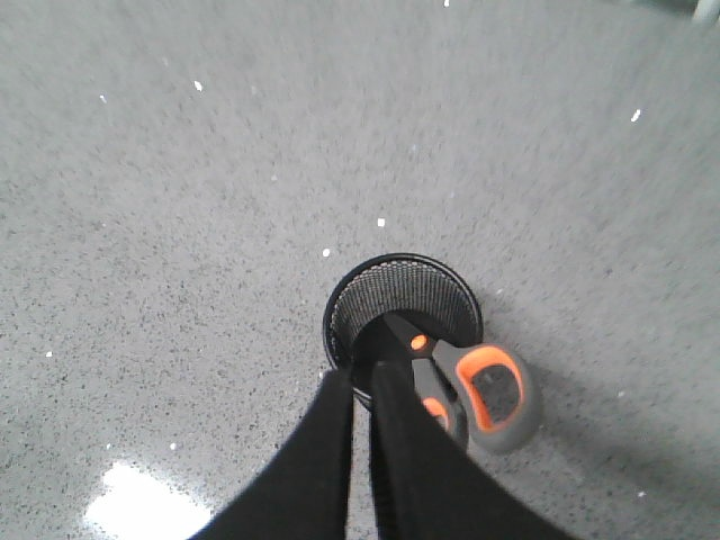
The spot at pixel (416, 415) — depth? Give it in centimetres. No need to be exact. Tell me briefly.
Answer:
Close to 9 centimeters.
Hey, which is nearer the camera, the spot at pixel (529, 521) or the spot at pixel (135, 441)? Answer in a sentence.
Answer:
The spot at pixel (529, 521) is nearer.
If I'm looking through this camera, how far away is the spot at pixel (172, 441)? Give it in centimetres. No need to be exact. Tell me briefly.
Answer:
Somewhere near 39 centimeters.
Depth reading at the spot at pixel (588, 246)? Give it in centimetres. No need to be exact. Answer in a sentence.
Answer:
The camera is 42 centimeters from the spot at pixel (588, 246).
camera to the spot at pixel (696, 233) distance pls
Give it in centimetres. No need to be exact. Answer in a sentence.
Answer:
The camera is 41 centimeters from the spot at pixel (696, 233).
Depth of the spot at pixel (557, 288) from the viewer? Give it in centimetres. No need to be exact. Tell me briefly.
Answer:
Close to 41 centimeters.
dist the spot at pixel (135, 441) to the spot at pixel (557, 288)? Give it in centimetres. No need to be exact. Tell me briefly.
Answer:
Roughly 32 centimeters in a straight line.
